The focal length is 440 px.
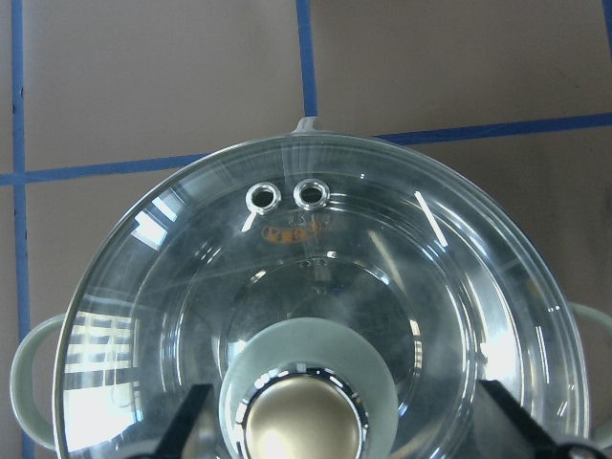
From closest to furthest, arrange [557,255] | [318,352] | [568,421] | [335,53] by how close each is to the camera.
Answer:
[318,352], [568,421], [557,255], [335,53]

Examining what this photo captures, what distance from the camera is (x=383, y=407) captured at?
0.162 m

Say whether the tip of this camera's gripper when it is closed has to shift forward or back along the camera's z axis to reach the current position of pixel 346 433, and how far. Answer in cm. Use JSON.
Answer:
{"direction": "back", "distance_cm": 1.8}

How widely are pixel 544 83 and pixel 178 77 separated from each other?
290 mm

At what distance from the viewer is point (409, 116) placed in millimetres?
346

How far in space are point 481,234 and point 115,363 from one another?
0.186 metres

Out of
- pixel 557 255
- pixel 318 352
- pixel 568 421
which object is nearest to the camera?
pixel 318 352

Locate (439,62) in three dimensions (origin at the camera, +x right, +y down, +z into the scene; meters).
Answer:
(0.100, -0.129, 0.348)

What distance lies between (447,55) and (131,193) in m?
0.274

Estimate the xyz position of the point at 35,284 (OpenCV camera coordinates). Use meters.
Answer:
(-0.222, 0.046, 0.353)

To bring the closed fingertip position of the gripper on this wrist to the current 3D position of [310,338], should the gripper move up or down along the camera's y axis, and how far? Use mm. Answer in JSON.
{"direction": "up", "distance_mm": 19}

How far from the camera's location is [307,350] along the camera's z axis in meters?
0.156

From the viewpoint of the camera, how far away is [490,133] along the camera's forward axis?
34.2 cm

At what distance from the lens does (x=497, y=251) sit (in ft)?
0.661

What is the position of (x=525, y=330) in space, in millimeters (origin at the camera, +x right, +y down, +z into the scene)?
(98, 47, 202)

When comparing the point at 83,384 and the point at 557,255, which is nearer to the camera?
the point at 83,384

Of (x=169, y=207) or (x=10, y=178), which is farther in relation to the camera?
(x=10, y=178)

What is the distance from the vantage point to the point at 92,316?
209 millimetres

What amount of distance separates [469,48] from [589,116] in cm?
10.5

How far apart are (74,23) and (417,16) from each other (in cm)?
28.5

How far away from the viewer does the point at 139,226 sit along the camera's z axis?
8.29 inches

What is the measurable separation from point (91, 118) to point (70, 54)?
0.059m

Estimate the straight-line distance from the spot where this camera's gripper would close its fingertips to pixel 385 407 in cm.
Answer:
1.8

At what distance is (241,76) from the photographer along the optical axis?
0.357m

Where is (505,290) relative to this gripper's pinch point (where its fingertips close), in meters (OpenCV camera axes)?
(0.078, -0.031, 0.044)

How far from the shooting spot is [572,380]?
7.61 inches

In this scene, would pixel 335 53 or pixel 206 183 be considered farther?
pixel 335 53
